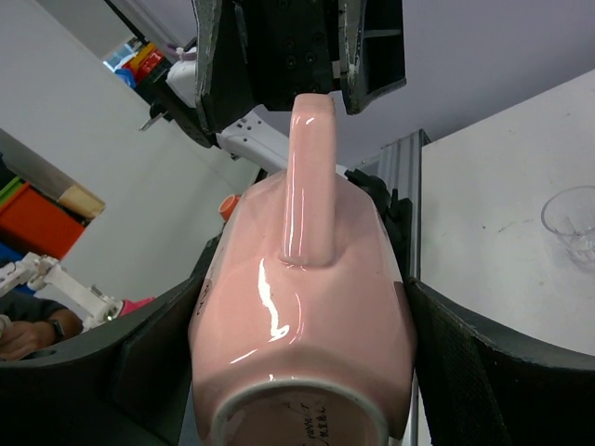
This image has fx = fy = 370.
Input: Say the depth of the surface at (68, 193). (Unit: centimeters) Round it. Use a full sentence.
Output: The distance between the lens and the surface at (68, 193) is 217 cm.
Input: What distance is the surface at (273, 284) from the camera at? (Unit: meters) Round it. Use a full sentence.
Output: The estimated depth of the surface at (273, 284) from the camera is 0.10 m.
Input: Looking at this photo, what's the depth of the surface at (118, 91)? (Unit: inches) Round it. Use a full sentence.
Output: The surface at (118, 91) sits 100 in from the camera.
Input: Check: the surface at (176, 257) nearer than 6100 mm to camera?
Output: Yes
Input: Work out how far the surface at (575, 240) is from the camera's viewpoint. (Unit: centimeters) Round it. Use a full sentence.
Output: The surface at (575, 240) appears at a camera distance of 40 cm.
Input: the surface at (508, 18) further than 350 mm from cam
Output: Yes
